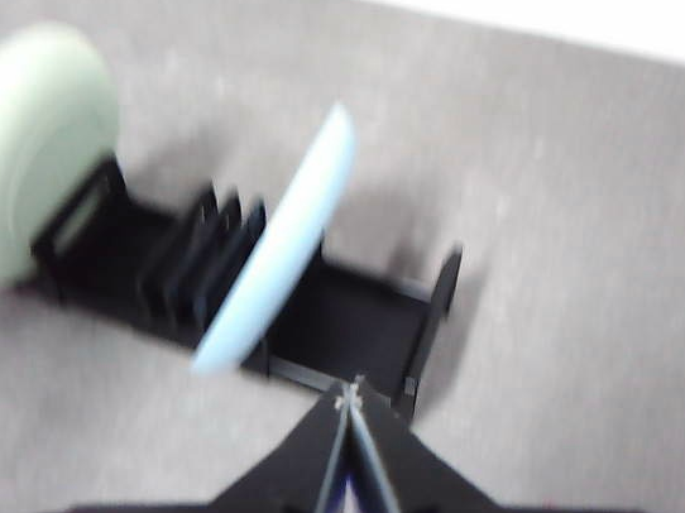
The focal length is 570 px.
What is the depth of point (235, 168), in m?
0.57
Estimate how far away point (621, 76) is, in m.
0.63
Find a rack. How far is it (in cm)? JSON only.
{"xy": [353, 305], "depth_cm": 47.5}
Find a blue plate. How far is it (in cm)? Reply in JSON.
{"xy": [278, 254], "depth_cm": 29.7}
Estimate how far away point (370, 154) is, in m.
0.58
